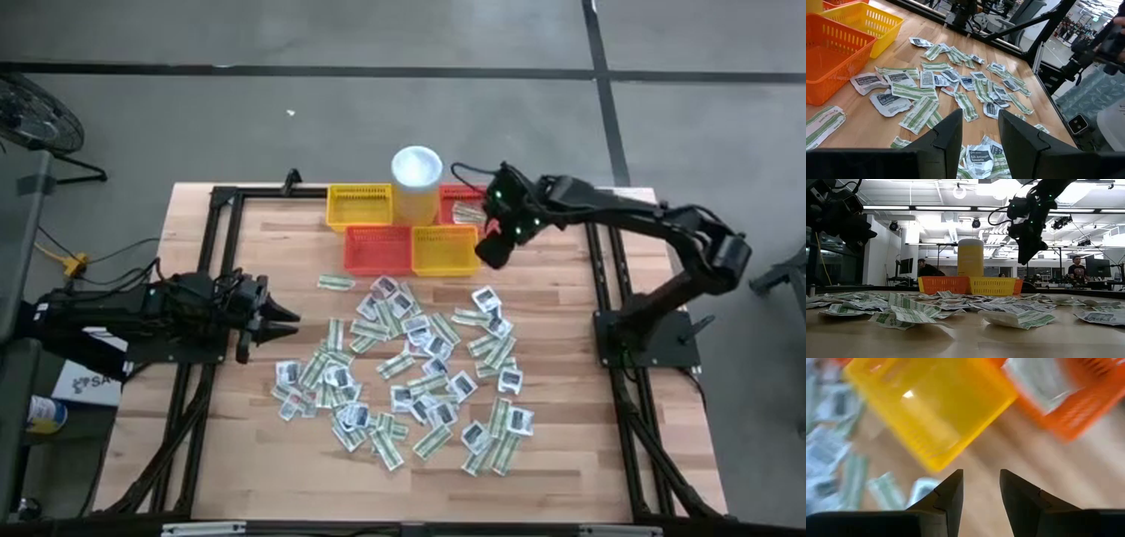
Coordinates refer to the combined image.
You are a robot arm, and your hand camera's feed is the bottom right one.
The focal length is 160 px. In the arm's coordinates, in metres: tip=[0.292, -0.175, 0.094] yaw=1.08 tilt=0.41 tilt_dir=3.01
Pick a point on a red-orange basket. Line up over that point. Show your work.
Red-orange basket: pixel (1075, 403)
Where the gripper would land: (988, 463)
Offset right in the picture ~ 0.107 m
Offset up in the picture ~ 0.076 m
Picture right, in the arm's axes = (cos(yaw), sin(yaw)) = (cos(1.08), sin(1.08)) = (0.471, 0.882)
Picture up, in the arm's axes = (-sin(yaw), cos(yaw)) = (-0.882, 0.471)
Move = offset right * picture right + offset up * picture up = 0.107 * (0.471, 0.882) + 0.076 * (-0.882, 0.471) = (-0.017, 0.130) m
Goal = tip + move = (0.292, -0.175) + (-0.017, 0.130) = (0.275, -0.045) m
Length of the move = sqrt((-0.017)**2 + 0.130**2) = 0.131 m
Lined up to begin with (within 0.02 m)? 0.131 >= 0.02, so no
